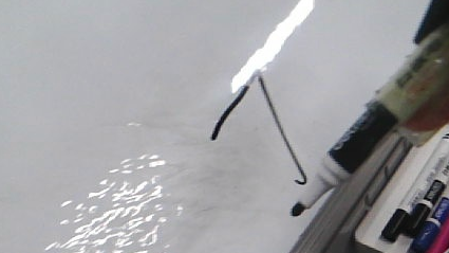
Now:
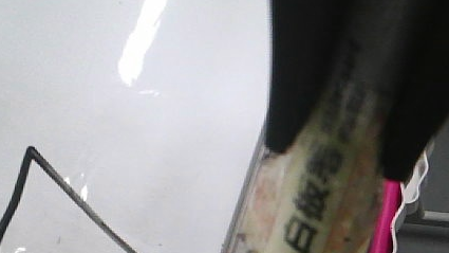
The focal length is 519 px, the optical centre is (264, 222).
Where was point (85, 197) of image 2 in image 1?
[277, 110]
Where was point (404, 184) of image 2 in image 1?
out of view
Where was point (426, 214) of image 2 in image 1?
out of view
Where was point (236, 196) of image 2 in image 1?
hidden
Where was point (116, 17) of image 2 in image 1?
[324, 8]
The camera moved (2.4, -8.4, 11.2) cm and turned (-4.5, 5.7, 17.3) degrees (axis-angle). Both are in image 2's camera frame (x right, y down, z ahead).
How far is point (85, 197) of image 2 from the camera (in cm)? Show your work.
In image 1: (277, 110)
Lens distortion: small
Corrected for the turn = (277, 110) rotated by (4.5, -5.7, -17.3) degrees = (185, 75)
Parallax in y = 75 − 197 = -122 px
Pixels from centre = 75 − 222 = -147 px
Depth = (focal length × move down − pixels from centre × move ahead) / parallax = (519 × (-8.4) − (-147) × 11.2) / (-122) = (-4359.6 − (-1646.4)) / (-122) = -2713.2 / (-122) = 22.2 cm
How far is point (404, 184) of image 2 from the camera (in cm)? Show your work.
In image 1: out of view, so can't triangulate
Estimated depth ≈ 41.5 cm
